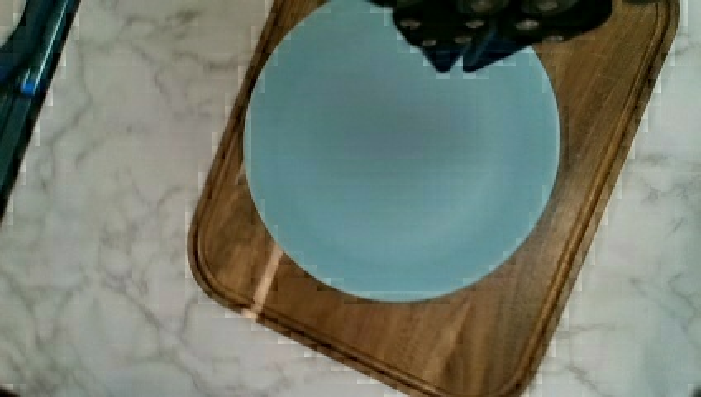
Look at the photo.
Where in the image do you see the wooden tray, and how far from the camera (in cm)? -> x=463, y=339, 42 cm
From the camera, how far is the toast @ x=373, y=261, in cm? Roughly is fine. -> No toast in view, so I can't say.
